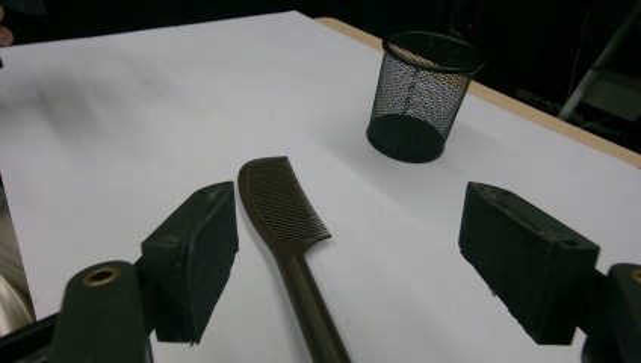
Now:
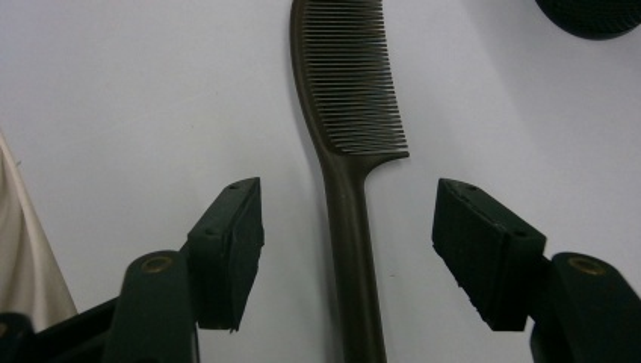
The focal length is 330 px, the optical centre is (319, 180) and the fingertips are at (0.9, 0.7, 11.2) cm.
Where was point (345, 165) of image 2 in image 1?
[288, 246]
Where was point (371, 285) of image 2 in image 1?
[328, 322]
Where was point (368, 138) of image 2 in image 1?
[301, 231]
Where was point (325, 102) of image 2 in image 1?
[268, 216]
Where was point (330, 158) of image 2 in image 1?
[277, 244]
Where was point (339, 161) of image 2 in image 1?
[283, 244]
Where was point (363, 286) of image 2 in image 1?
[322, 323]
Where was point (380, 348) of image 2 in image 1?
out of view
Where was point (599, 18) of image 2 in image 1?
[419, 151]
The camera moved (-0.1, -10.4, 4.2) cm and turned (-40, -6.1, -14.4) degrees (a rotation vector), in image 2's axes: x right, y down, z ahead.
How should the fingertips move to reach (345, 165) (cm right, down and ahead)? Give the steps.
In image 1: (288, 246)
Lens distortion: small
Without the rotation = (288, 246) rotated by (40, 6.1, 14.4) degrees = (338, -4)
Parallax in y = -4 - 165 = -169 px
Pixels from centre = -4 - 180 = -184 px
Depth = (focal length * move down - pixels from centre * move ahead) / parallax = (330 * (-10.4) - (-184) * 4.2) / (-169) = (-3432 - (-772.8)) / (-169) = -2659.2 / (-169) = 15.7 cm
Right of the camera = (x - centre x) * depth / focal length = (345 - 319) * 15.7 / 330 = 1.2 cm
Down from the camera = (y - centre y) * depth / focal length = (165 - 180) * 15.7 / 330 = -0.7 cm
From the fingertips = (right, down, depth) - fingertips = (1.2, -0.7, 15.7) - (0.9, 0.7, 11.2) = (0.3, -1.4, 4.5) cm
Is that point where the fingertips would close? no
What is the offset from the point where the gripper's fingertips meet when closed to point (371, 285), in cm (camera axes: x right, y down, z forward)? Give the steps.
In image 1: (328, 322)
Lens distortion: small
Without the rotation = (328, 322) rotated by (40, 6.1, 14.4) degrees = (358, 86)
Parallax in y = 86 - 285 = -199 px
Pixels from centre = 86 - 180 = -94 px
Depth = (focal length * move down - pixels from centre * move ahead) / parallax = (330 * (-10.4) - (-94) * 4.2) / (-199) = (-3432 - (-394.8)) / (-199) = -3037.2 / (-199) = 15.3 cm
Right of the camera = (x - centre x) * depth / focal length = (371 - 319) * 15.3 / 330 = 2.4 cm
Down from the camera = (y - centre y) * depth / focal length = (285 - 180) * 15.3 / 330 = 4.9 cm
From the fingertips = (right, down, depth) - fingertips = (2.4, 4.9, 15.3) - (0.9, 0.7, 11.2) = (1.5, 4.2, 4.1) cm
Is that point where the fingertips would close? no
